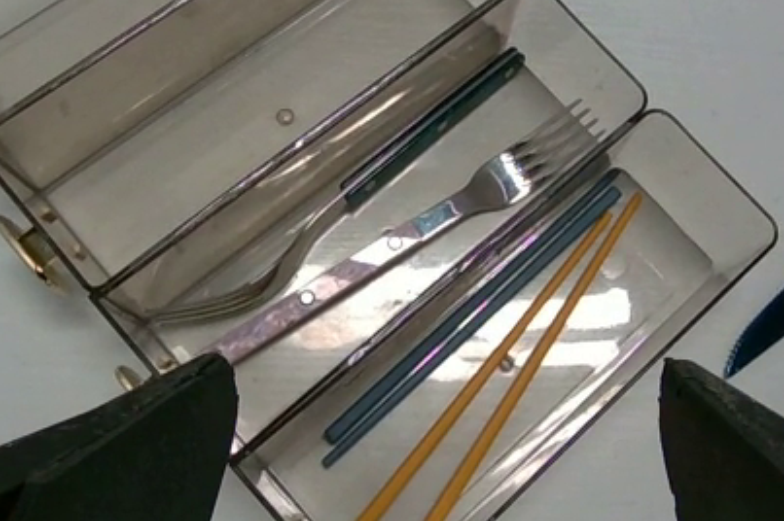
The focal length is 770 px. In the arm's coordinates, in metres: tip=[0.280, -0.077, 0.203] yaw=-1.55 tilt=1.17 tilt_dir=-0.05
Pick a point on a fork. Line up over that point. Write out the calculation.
Fork: at (510, 177)
Spot straight below the gripper: (393, 447)
Gap right in the image ≈ 0.053 m
Gap up in the image ≈ 0.128 m
Image right, in the arm's axes = (cos(yaw), sin(yaw)) = (cos(-1.55), sin(-1.55)) = (0.021, -1.000)
Image up, in the arm's axes = (-sin(yaw), cos(yaw)) = (1.000, 0.021)
Move = gap right · image right + gap up · image up = 0.053 · (0.021, -1.000) + 0.128 · (1.000, 0.021) = (0.129, -0.050) m
Target = tip + move = (0.280, -0.077) + (0.129, -0.050) = (0.409, -0.127) m
Length of the move = √(0.129² + (-0.050)²) = 0.138 m
Lined up already (within 0.02 m)? 0.138 ≥ 0.02, so no
